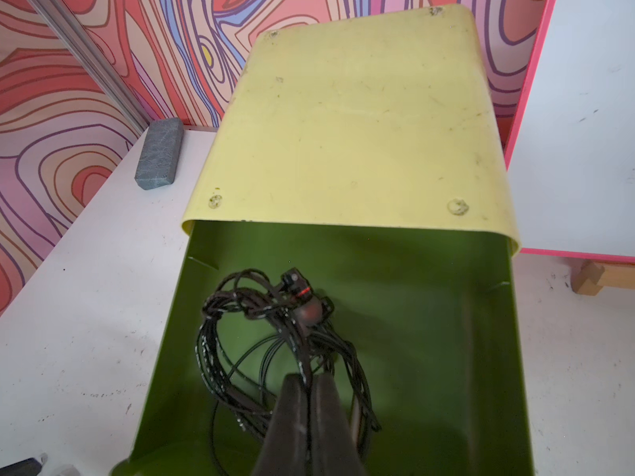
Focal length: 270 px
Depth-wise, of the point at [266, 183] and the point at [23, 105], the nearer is the point at [266, 183].
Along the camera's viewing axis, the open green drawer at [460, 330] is 17.1cm out.
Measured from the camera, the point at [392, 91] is 18.3cm away.
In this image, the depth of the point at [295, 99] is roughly 19.9cm.
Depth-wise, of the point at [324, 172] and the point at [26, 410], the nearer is the point at [324, 172].
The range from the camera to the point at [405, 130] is 16.5cm.
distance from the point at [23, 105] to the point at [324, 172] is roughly 64.1cm
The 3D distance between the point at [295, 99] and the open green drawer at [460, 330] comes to 18.8cm.
